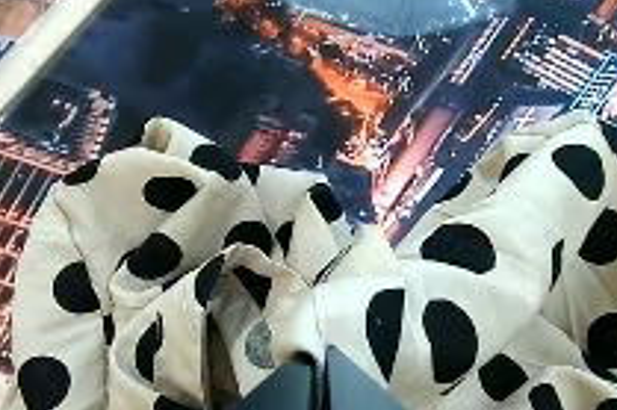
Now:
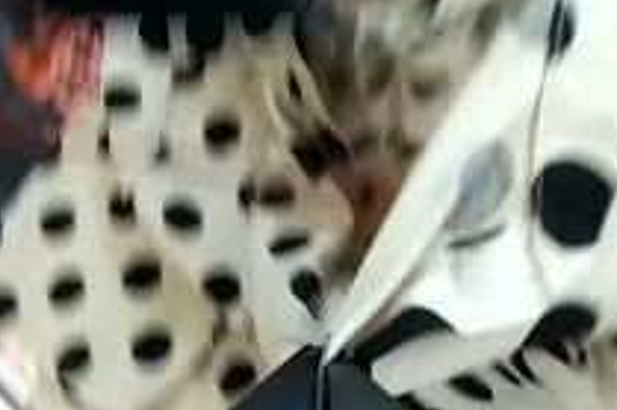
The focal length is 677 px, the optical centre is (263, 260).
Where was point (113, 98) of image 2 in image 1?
[40, 397]
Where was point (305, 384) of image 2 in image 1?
on the gripper
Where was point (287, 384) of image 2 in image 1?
on the gripper
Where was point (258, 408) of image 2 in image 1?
on the gripper
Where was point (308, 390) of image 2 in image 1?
on the gripper
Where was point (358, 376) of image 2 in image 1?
on the gripper
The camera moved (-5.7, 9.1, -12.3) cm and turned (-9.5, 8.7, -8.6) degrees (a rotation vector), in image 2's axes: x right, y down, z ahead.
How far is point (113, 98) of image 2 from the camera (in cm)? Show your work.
Same point in image 1: (40, 397)
Lens distortion: small
With the camera's turn undone = (40, 397) rotated by (9.5, -8.7, 8.6) degrees = (-87, 244)
Shift in x = -87 - 113 = -200 px
Pixels from centre = -87 - 263 = -350 px
Depth = (focal length * move right - pixels from centre * move ahead) / shift = (677 * (-5.7) - (-350) * (-12.3)) / (-200) = (-3858.9 - 4305) / (-200) = -8163.9 / (-200) = 40.8 cm
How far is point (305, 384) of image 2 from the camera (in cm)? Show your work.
Same point in image 1: it moves with the camera, so can't triangulate
Depth by eye: about 13.8 cm
